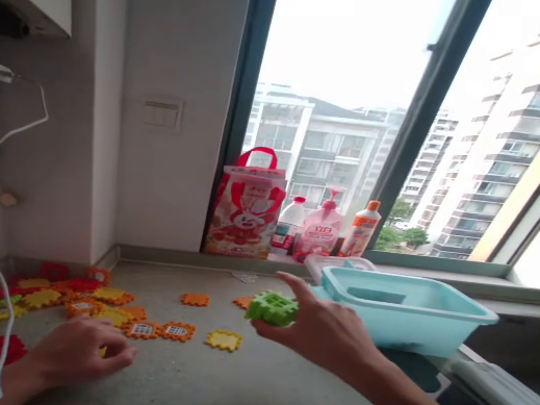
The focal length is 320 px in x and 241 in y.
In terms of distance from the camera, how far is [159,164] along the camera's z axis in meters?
0.711

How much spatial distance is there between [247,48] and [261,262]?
635 mm

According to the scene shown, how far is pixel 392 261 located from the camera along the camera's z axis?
1.107m

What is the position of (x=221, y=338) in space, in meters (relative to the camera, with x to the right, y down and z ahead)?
(-0.073, 0.282, 0.464)

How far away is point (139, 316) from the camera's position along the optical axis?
477 millimetres

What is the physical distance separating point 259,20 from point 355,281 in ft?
2.443

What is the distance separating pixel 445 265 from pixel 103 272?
1069 millimetres

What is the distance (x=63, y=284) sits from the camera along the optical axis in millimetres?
523

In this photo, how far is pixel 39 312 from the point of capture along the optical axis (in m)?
0.428

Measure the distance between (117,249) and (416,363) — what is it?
701mm

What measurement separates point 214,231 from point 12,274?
1.503 ft

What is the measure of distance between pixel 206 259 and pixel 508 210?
3.261ft

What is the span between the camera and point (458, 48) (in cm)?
88.0

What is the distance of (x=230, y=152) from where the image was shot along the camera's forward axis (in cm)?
85.2

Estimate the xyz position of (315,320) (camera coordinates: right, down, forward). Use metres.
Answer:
(0.050, 0.165, 0.336)

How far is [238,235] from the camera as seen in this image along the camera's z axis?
0.784 m

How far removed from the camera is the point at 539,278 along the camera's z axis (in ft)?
3.318

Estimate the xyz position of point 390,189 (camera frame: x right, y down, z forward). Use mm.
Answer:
(300, -35, 941)
